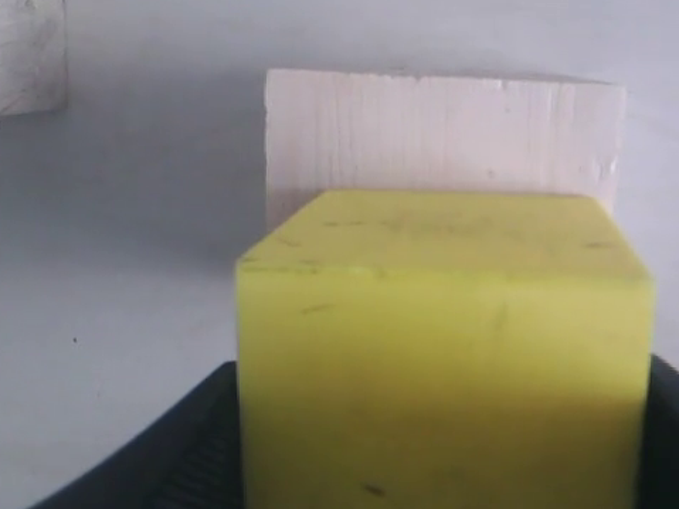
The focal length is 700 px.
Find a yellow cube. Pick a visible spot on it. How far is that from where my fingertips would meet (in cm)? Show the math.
Where the fingertips would meet: pixel (439, 411), depth ≈ 12.0 cm
Yellow cube: pixel (447, 345), depth ≈ 9.3 cm
Ahead = object depth - fingertip depth = 9.3 - 12.0 = -2.7 cm
Right of the fingertips ≈ 0.1 cm
Down from the fingertips ≈ -1.6 cm
Total distance = √(ahead² + right² + down²) = √((-2.7)² + 0.1² + (-1.6)²) = 3.1 cm
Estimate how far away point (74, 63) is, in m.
0.248
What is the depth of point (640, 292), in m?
0.092
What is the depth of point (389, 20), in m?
0.231
